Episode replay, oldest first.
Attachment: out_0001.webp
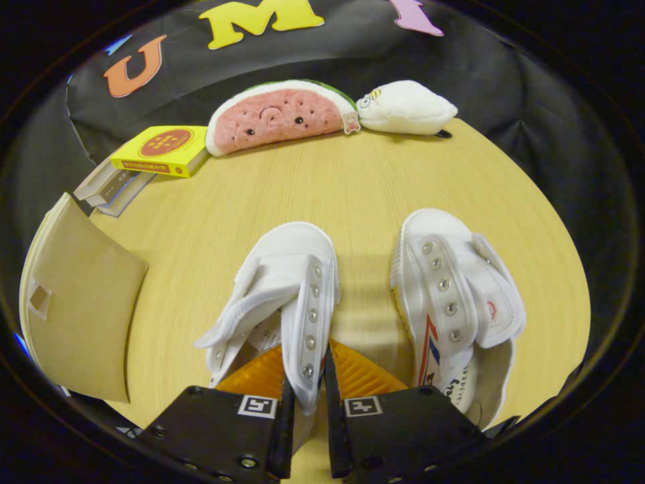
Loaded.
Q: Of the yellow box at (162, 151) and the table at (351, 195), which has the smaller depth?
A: table
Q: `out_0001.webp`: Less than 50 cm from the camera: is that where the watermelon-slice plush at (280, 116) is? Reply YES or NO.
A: YES
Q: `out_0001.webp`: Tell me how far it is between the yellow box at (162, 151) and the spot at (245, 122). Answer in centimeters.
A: 20.9
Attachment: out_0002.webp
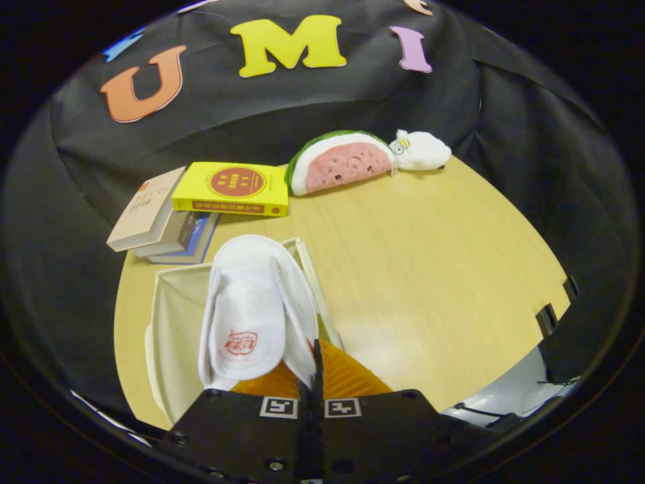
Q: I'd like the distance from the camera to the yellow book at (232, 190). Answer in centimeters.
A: 44.1
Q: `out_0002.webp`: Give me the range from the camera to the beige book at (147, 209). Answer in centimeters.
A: 37.5
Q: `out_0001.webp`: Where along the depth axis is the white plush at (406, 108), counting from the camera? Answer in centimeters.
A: 28.0
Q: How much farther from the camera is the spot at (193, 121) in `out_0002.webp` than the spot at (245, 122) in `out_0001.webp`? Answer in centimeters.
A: 18.0
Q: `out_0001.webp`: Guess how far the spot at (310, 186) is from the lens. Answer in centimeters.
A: 28.0
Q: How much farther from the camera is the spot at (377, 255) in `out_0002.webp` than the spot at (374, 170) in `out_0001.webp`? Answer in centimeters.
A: 10.5
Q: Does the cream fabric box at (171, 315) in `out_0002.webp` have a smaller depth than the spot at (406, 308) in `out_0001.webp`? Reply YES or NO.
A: NO
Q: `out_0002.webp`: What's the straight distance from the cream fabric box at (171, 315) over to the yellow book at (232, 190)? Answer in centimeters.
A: 33.1
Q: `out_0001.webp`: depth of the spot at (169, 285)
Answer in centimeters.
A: 19.6
